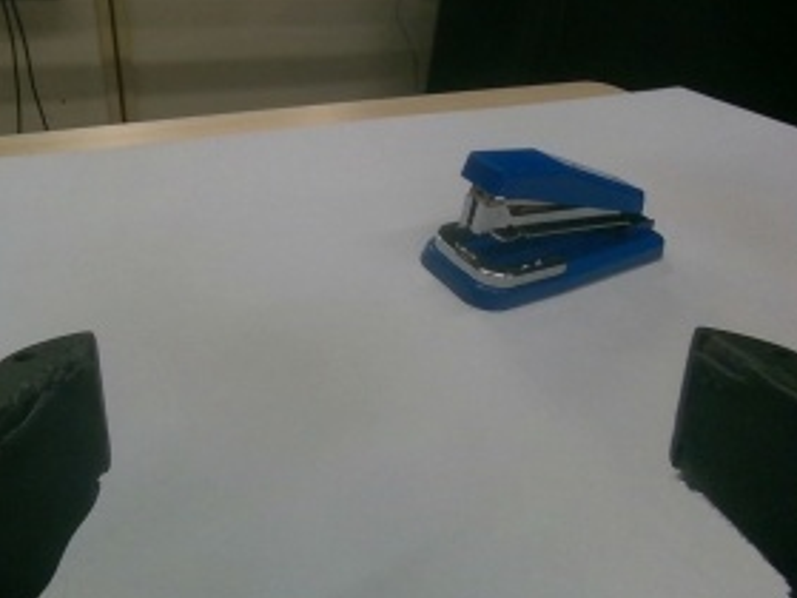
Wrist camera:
- Quick check: is the stapler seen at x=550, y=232 more than 170 millimeters wide?
A) No B) Yes
- A
- With respect to the stapler seen at x=550, y=232, what is the relative position of the blue lid seen at x=522, y=175 along the camera's left/right, up/down and forward/back axes?
A) right: 22 millimeters, up: 21 millimeters, back: 28 millimeters B) left: 22 millimeters, up: 21 millimeters, back: 28 millimeters C) right: 22 millimeters, down: 21 millimeters, back: 28 millimeters D) left: 22 millimeters, down: 21 millimeters, back: 28 millimeters
- B
